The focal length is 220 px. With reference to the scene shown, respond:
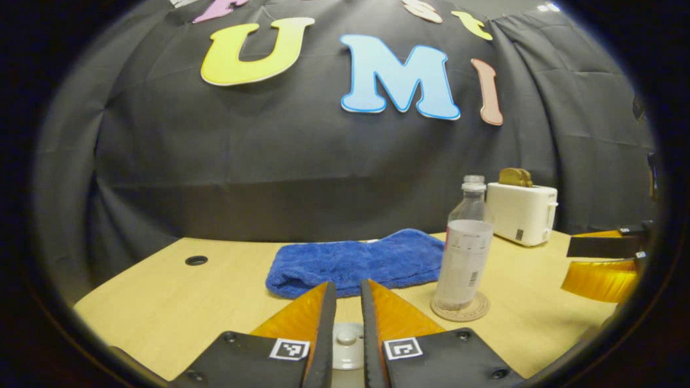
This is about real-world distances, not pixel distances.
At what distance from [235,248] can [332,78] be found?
58.4 centimetres

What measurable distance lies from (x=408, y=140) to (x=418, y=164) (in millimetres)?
82

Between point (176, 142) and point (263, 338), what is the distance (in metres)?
0.622

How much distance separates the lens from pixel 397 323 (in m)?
0.080

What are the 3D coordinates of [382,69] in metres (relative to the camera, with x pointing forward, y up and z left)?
(0.520, 0.422, -0.111)

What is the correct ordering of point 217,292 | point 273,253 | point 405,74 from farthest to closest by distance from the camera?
point 405,74 > point 273,253 > point 217,292

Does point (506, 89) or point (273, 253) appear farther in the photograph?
point (506, 89)

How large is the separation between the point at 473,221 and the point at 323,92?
19.66 inches

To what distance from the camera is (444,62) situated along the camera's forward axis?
54.1cm

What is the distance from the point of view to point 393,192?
1.888 ft

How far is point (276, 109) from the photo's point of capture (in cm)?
49.1

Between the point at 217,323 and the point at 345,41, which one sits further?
the point at 345,41

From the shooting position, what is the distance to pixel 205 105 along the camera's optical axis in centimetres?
44.0

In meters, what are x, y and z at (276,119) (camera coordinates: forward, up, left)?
(0.495, 0.219, 0.178)

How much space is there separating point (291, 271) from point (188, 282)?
0.225 metres

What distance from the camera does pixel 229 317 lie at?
0.223 m

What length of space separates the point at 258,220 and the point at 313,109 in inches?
14.41

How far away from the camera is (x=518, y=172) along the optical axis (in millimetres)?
435

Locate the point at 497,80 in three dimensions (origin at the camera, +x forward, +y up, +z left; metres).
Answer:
(0.581, 0.540, -0.640)

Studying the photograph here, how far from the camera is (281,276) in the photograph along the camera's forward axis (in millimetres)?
307

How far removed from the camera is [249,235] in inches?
20.98

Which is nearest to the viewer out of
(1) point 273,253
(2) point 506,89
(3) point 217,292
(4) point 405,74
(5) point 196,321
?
(5) point 196,321

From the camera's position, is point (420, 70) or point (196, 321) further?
point (420, 70)
